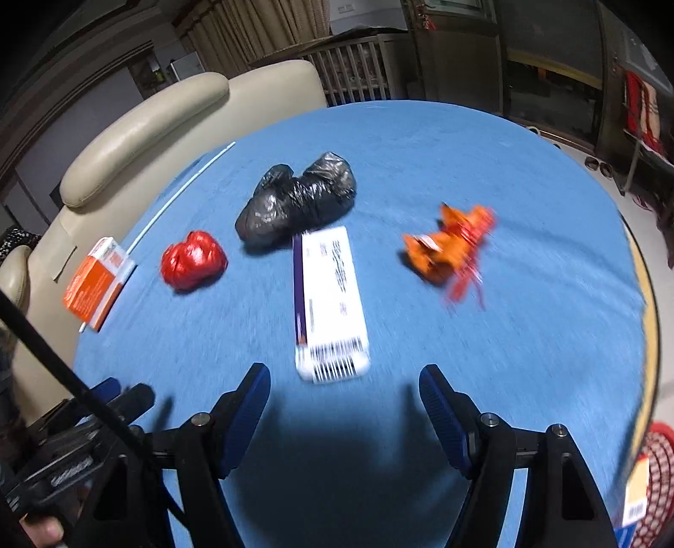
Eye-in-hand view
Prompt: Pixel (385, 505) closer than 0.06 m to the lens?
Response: No.

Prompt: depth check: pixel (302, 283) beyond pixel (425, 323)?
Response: Yes.

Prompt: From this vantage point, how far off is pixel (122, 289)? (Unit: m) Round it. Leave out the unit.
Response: 0.31

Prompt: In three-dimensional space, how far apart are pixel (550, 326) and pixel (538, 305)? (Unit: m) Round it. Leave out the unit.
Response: 0.02

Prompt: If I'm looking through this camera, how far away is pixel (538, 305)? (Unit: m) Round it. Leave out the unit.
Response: 0.14

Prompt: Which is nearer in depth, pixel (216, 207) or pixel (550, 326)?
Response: pixel (550, 326)

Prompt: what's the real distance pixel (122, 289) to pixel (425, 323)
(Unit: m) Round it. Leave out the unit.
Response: 0.43

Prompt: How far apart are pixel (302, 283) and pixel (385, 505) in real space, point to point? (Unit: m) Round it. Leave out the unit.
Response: 0.15

